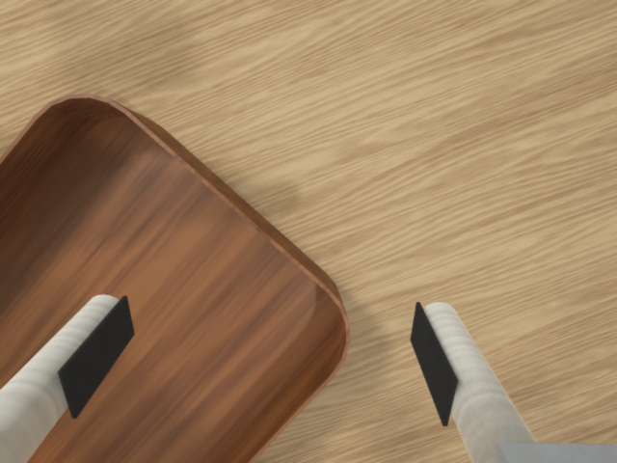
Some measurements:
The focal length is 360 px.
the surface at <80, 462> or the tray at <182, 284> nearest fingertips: The tray.
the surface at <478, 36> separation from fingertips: 0.226 meters.
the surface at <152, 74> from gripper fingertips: 0.198 meters.
